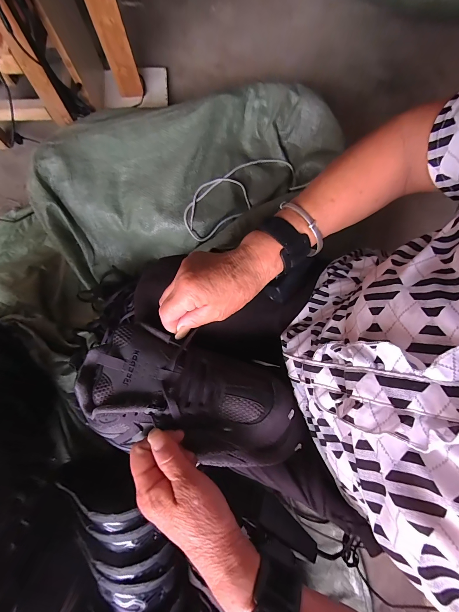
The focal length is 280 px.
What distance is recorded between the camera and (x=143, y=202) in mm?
644

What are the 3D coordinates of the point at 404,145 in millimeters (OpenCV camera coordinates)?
(157, -144, 245)

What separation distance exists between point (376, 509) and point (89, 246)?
75.5cm

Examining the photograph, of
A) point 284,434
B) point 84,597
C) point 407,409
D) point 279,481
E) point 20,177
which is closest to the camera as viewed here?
point 407,409

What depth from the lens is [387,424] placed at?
0.177m

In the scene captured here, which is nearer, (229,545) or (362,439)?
(362,439)

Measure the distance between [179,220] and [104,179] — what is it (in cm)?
20.3

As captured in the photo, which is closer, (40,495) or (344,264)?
(344,264)

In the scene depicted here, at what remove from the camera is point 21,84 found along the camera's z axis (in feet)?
2.218

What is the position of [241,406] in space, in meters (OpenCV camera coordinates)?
(0.012, 0.103, 0.281)

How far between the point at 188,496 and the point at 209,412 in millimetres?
75

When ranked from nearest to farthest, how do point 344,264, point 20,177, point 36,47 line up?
point 344,264, point 36,47, point 20,177

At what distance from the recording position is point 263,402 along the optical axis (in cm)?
27.9

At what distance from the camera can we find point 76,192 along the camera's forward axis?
0.639 m

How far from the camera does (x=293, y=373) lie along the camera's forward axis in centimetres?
31.0

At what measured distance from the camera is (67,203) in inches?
25.46

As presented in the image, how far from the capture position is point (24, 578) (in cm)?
48.3

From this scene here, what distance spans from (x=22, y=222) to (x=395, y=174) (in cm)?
93.4

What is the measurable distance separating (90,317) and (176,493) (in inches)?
23.78

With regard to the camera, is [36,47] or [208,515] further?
[36,47]

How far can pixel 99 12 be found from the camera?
65.6cm

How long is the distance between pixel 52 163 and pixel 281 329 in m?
0.638

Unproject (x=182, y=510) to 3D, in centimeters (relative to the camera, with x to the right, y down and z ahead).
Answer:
(-3.8, 16.3, 22.1)
